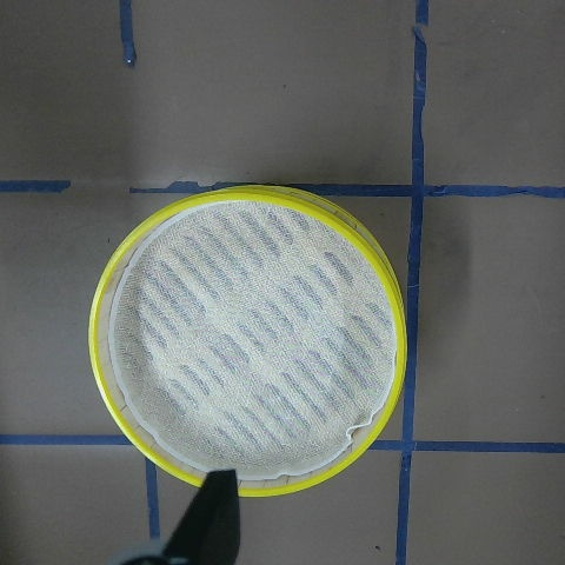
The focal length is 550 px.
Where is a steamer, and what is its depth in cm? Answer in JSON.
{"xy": [252, 352], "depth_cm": 40.9}
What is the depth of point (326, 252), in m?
0.394
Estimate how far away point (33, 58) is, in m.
0.453
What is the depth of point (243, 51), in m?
0.450
